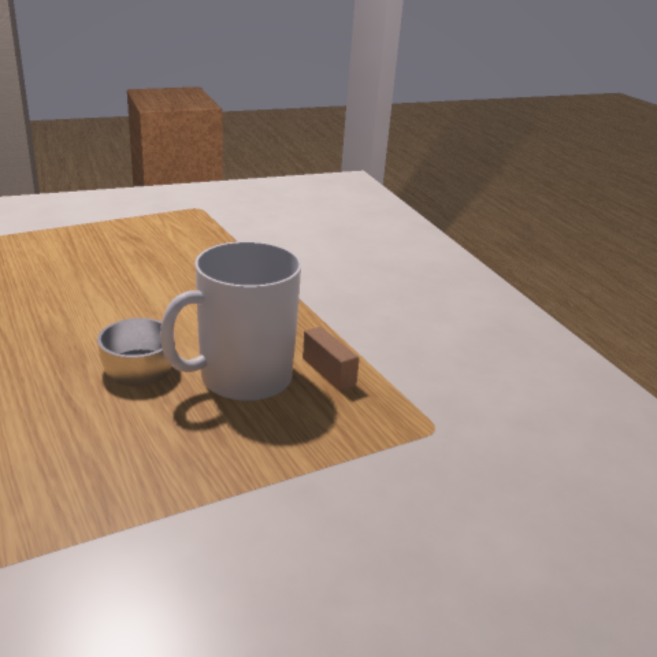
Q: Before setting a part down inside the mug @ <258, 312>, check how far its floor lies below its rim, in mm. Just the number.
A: 98
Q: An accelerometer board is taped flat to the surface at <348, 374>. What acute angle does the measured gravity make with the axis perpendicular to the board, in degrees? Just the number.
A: 90
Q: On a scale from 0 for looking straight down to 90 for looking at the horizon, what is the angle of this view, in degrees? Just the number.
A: 60
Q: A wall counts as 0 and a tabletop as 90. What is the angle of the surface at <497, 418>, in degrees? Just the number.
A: 90
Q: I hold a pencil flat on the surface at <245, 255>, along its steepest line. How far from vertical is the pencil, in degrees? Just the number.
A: 0
